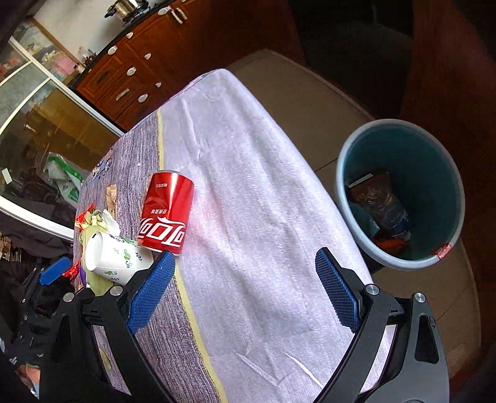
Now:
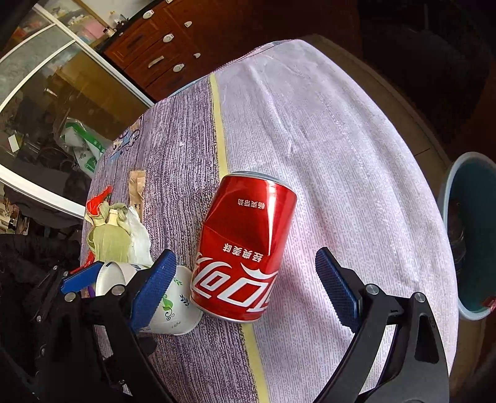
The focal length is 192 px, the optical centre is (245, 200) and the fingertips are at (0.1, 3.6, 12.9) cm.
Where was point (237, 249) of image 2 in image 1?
[157, 210]
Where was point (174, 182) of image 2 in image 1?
[134, 189]
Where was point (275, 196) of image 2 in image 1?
[176, 180]
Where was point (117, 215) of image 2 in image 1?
[96, 219]
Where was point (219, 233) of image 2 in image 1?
[148, 205]
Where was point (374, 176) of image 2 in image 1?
[247, 159]
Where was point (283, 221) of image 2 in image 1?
[182, 193]
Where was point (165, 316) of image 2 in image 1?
[125, 264]
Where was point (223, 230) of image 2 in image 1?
[150, 202]
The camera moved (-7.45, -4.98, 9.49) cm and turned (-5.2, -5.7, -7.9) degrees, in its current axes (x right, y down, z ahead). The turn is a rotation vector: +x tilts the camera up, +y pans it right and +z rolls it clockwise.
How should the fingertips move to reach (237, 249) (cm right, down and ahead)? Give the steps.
In image 1: (157, 210)
Lens distortion: small
With the camera's turn undone = (157, 210) rotated by (5.2, 5.7, 7.9) degrees = (180, 182)
Shift in y = 182 - 249 = -67 px
Pixels from centre = 182 - 200 = -18 px
Depth = (focal length * move down - pixels from centre * move ahead) / shift = (192 * (-4.98) - (-18) * 9.49) / (-67) = (-956.16 - (-170.82)) / (-67) = -785.34 / (-67) = 11.7 cm
Right of the camera = (x - centre x) * depth / focal length = (237 - 245) * 11.7 / 192 = -0.5 cm
Down from the camera = (y - centre y) * depth / focal length = (249 - 200) * 11.7 / 192 = 3.0 cm
Offset = (right, down, depth) - fingertips = (-0.5, 3.0, 11.7) - (0.1, 3.6, 12.9) = (-0.6, -0.6, -1.2) cm
If I closed now, would that point be between the fingertips? yes
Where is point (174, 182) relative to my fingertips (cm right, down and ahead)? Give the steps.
In image 1: (134, 189)
Lens distortion: too large to triangulate
Depth: about 22.2 cm
Right of the camera: about -8.7 cm
Down from the camera: about -2.2 cm
Offset = (right, down, depth) - fingertips = (-8.7, -2.2, 22.2) - (0.1, 3.6, 12.9) = (-8.8, -5.8, 9.3) cm
If I closed now, would that point be between the fingertips? no
